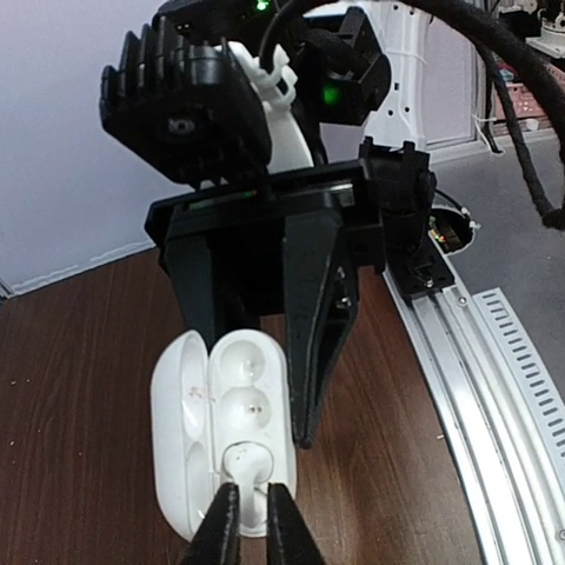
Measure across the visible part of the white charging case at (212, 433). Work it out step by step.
Real span ≈ 4.0 cm
Edges: (153, 437), (290, 430)
Span in the image = √((290 − 153)² + (437 − 430)²) = 137 px
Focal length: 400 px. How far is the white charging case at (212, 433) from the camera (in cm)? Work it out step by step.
Depth = focal length × real span ÷ span in the image = 400 × 4.0 ÷ 137 = 11.7 cm
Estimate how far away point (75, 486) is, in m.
0.401
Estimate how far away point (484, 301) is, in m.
0.403
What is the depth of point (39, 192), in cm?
62.1
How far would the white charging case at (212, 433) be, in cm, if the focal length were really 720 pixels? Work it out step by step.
Depth = focal length × real span ÷ span in the image = 720 × 4.0 ÷ 137 = 21.0 cm
